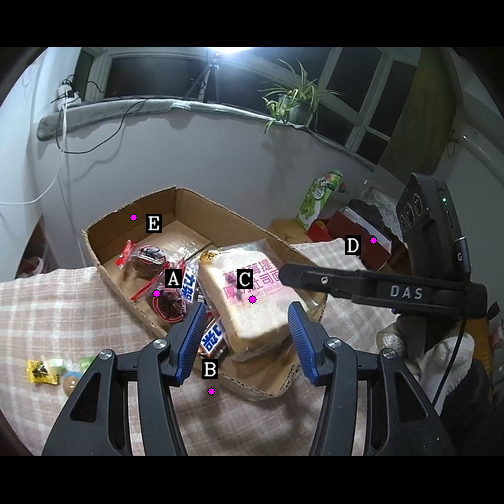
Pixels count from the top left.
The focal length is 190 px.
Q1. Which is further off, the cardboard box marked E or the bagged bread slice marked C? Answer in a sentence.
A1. For the cardboard box marked E versus the bagged bread slice marked C, the deeper object is the cardboard box.

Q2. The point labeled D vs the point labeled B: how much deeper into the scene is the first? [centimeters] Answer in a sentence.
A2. Taking the point labeled B as the reference, the point labeled D is farther away by 51.6 cm.

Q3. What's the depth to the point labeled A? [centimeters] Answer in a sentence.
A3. The distance from the camera to the point labeled A comes out to 15.5 cm.

